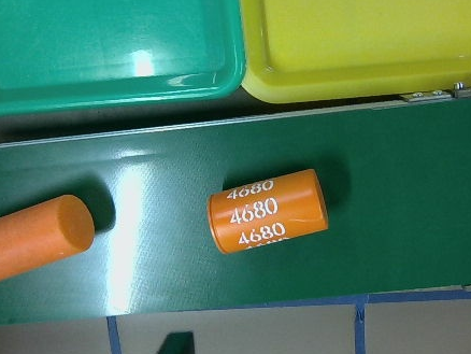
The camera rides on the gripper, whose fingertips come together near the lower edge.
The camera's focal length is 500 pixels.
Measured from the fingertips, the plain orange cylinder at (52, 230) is 290 millimeters away.
